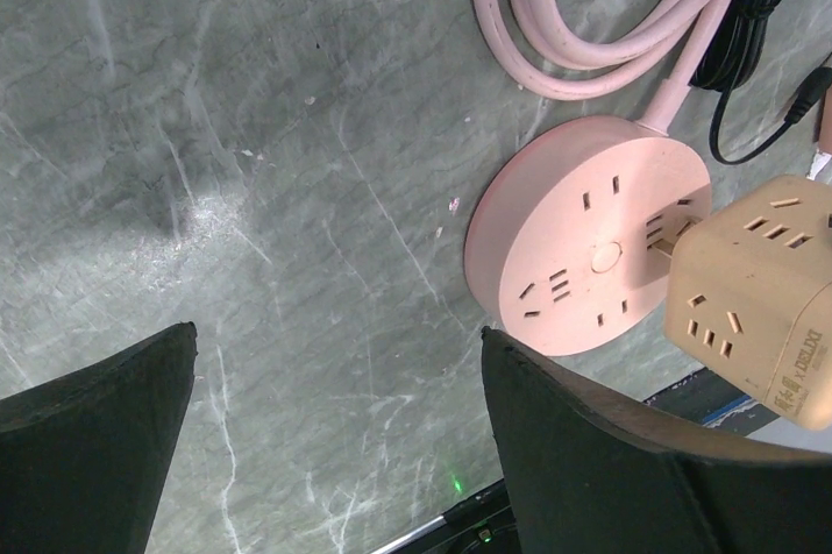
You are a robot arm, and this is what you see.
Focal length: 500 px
Measured against the claw, the tan plug adapter at 758,320 lies right.
The approach-axis offset between the TCP and the tan plug adapter at 758,320 is 0.8 centimeters.
